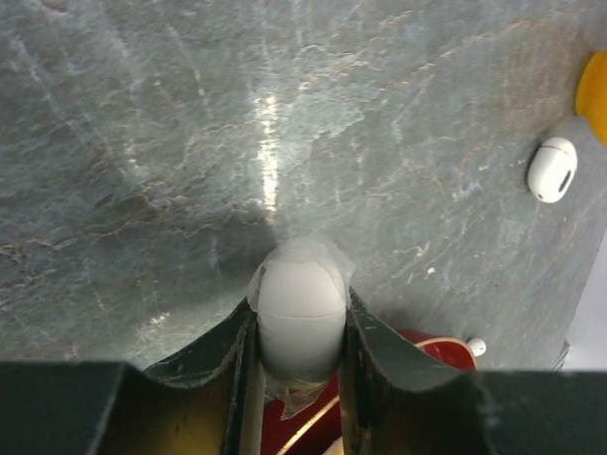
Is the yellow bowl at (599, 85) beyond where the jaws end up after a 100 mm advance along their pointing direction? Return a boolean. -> true
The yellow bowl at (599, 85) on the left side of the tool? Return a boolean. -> false
